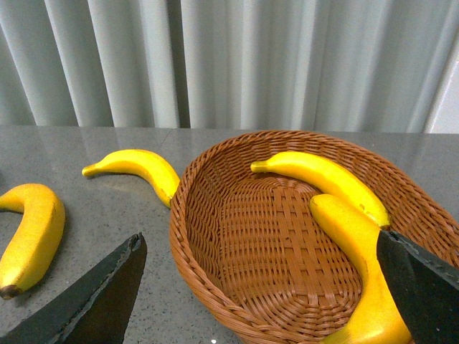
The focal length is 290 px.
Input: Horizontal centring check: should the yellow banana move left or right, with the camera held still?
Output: left
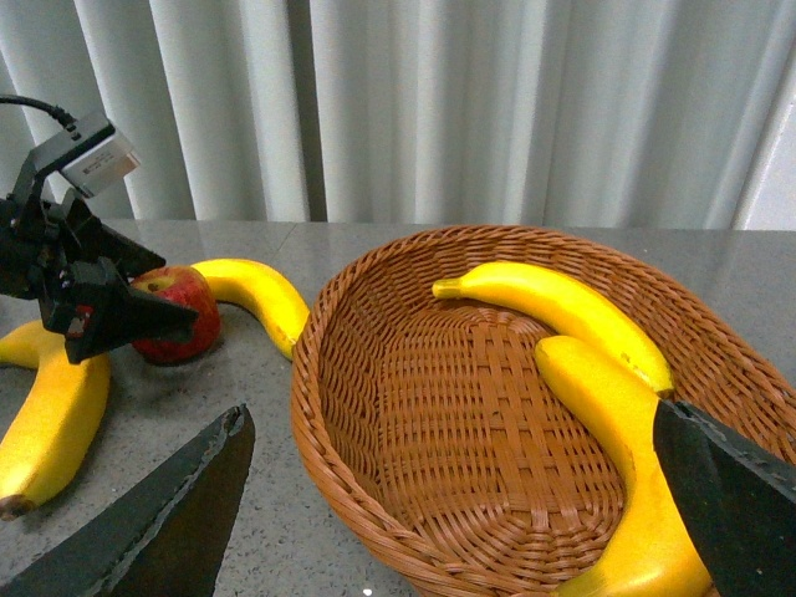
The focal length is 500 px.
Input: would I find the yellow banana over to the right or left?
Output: left
